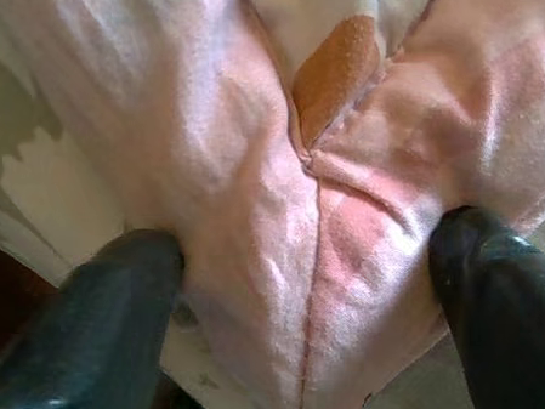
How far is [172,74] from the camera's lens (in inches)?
3.13

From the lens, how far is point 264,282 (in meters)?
0.085

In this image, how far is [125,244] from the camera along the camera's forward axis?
3.65 inches

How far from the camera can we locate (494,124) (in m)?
0.082

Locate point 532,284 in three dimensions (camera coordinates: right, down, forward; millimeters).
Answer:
(38, 12, 69)

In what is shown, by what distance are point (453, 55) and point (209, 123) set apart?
0.044 metres

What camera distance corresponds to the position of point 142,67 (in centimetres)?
7.9

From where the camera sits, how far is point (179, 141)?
8.2 cm

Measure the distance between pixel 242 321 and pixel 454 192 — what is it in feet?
0.154

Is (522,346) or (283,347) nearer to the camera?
(522,346)

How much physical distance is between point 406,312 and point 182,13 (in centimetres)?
6.6

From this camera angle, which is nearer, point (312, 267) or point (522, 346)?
point (522, 346)

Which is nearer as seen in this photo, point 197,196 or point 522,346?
point 522,346

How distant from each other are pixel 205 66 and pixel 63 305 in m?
0.043

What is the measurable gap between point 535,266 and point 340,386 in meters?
0.043

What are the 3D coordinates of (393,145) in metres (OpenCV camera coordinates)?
(0.022, -0.011, 0.088)

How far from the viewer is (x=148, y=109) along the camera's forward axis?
8.2 cm

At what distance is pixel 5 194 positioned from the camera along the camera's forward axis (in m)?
0.118

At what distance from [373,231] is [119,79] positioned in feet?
0.166

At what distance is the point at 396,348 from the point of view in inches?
3.67

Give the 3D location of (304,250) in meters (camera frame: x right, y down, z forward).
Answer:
(0.005, 0.008, 0.086)
